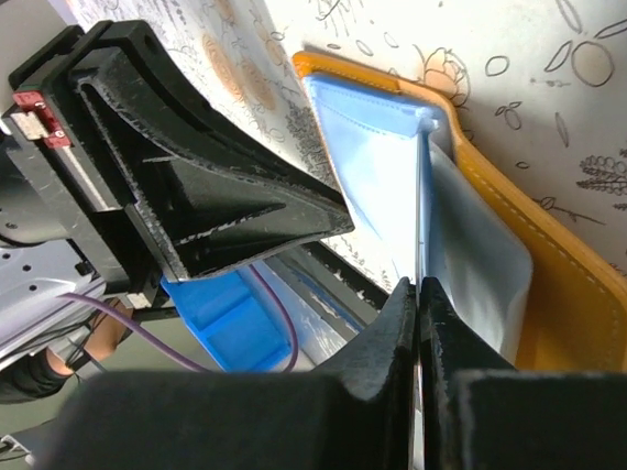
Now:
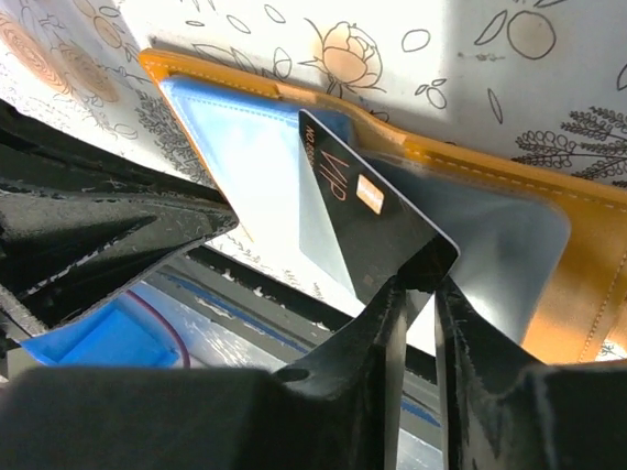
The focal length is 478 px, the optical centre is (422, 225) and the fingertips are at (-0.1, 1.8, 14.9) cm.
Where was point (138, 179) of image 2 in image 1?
[277, 170]
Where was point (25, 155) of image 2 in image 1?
[201, 135]
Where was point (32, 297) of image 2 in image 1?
[183, 247]
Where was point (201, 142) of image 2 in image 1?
[330, 144]
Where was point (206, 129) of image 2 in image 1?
[330, 134]
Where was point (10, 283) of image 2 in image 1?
[170, 231]
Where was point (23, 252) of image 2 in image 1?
[186, 212]
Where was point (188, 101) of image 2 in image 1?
[322, 90]
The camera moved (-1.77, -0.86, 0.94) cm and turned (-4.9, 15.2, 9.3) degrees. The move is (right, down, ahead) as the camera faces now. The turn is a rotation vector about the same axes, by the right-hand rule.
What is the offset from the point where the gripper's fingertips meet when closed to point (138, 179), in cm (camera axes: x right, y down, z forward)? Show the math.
Match in image 1: (277, 170)
Lens distortion: small, but the shift is too small to rely on once the turn is undone
Estimated depth ≈ 17.5 cm
Right of the camera = (x - centre x) * depth / focal length = (138 - 422) * 17.5 / 478 = -10.4 cm
Down from the camera = (y - centre y) * depth / focal length = (179 - 225) * 17.5 / 478 = -1.7 cm
From the fingertips = (right, down, depth) - fingertips = (-10.4, -1.7, 17.5) - (-0.1, 1.8, 14.9) = (-10.3, -3.5, 2.6) cm
Between the fingers? no
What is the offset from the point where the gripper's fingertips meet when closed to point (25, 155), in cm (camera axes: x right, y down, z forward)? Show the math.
Match in image 1: (201, 135)
Lens distortion: small
Without the rotation = (201, 135) rotated by (4.9, -15.2, -9.3) degrees = (-5, 127)
Disparity in x = -5 - 25 = -30 px
Pixels from centre = -5 - 422 = -427 px
Depth = (focal length * move right - pixels from centre * move ahead) / disparity = (478 * (-1.77) - (-427) * 0.94) / (-30) = (-846.06 - (-401.38)) / (-30) = -444.68 / (-30) = 14.8 cm
Right of the camera ≈ -12.5 cm
Down from the camera ≈ -2.2 cm
From the fingertips = (right, down, depth) - fingertips = (-12.5, -2.2, 14.8) - (-0.1, 1.8, 14.9) = (-12.4, -4.0, -0.1) cm
Between the fingers? no
